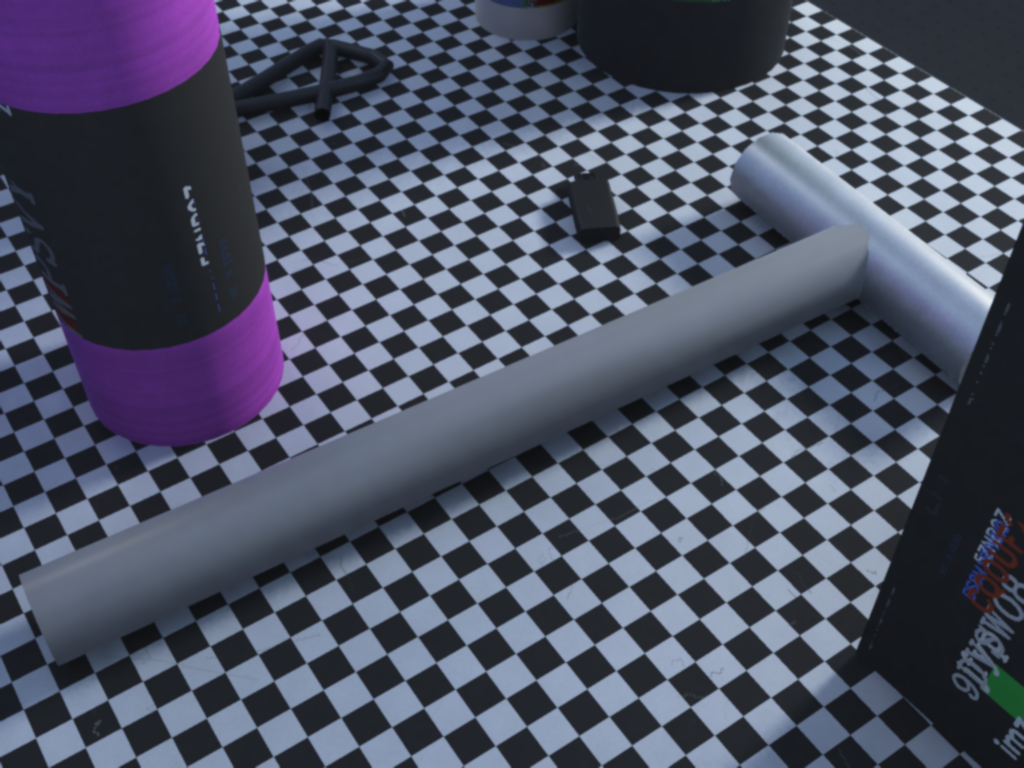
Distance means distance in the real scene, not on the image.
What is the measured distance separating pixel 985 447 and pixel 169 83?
19.5 centimetres

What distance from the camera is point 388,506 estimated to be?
32.4 cm

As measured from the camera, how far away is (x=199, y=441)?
0.356 m

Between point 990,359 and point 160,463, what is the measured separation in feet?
0.756

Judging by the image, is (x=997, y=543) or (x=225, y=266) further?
(x=225, y=266)

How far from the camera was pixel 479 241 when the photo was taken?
0.420 meters

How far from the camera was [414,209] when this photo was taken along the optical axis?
1.419ft

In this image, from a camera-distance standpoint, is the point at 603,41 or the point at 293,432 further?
the point at 603,41

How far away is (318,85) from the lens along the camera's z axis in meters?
0.476

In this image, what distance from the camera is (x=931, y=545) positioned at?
264 millimetres

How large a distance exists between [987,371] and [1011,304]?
0.017 metres

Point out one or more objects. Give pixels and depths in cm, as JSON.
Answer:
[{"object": "hammer", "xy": [525, 403], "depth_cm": 33.6}]

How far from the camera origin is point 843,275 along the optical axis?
377 mm

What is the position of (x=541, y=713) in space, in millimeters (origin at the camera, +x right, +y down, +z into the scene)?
(7, 81, 296)

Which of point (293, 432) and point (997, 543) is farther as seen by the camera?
point (293, 432)

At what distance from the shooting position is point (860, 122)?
470 mm

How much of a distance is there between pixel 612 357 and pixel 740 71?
0.189 metres

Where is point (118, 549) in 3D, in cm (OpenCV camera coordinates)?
(-9.7, 4.1, 29.9)
